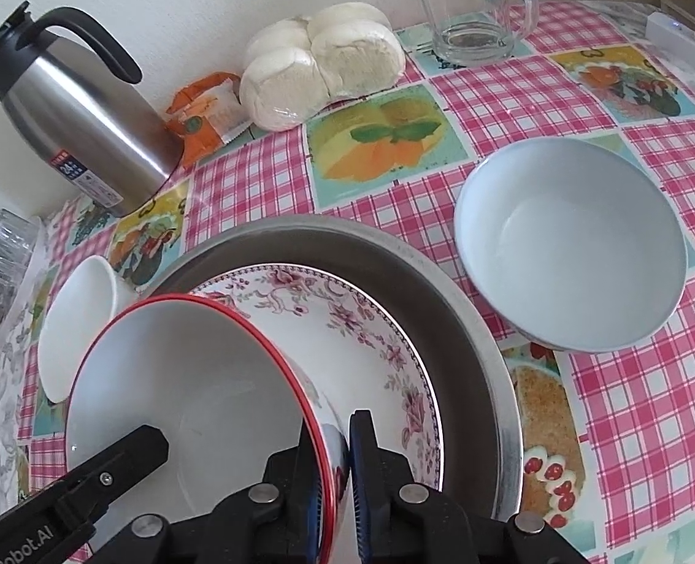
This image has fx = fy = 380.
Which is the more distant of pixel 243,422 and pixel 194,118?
pixel 194,118

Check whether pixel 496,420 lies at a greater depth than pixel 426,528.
yes

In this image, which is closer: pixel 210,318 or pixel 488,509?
pixel 488,509

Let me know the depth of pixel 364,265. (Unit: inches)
about 6.3 inches

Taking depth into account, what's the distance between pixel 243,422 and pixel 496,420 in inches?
about 3.9 inches

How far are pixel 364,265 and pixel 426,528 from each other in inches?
about 4.4 inches

